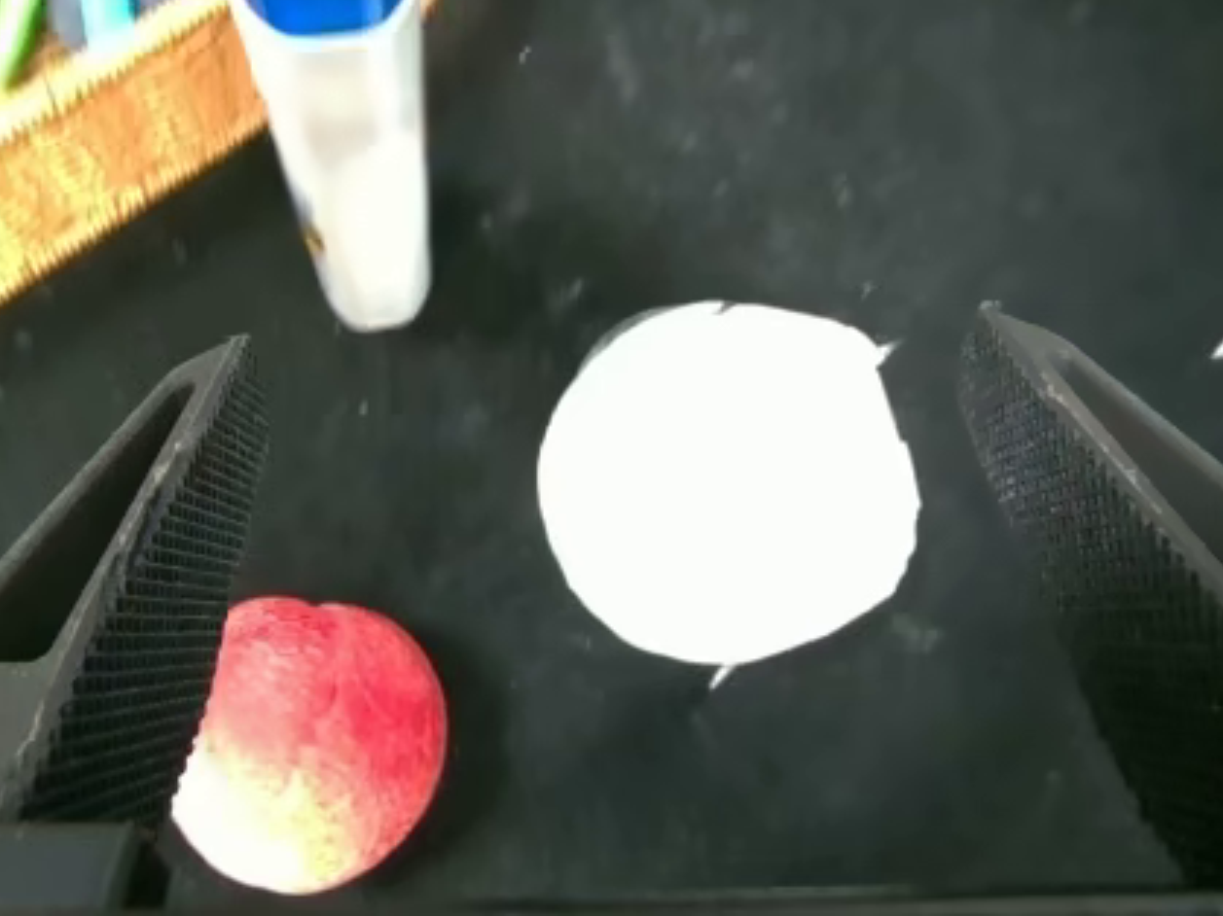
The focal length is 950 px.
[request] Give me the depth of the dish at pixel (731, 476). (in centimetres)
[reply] 26.2 cm
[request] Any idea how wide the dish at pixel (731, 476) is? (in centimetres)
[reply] 10.5 cm
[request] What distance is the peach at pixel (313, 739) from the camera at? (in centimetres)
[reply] 19.9 cm
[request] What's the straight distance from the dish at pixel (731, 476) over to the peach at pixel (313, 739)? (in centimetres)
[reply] 12.9 cm
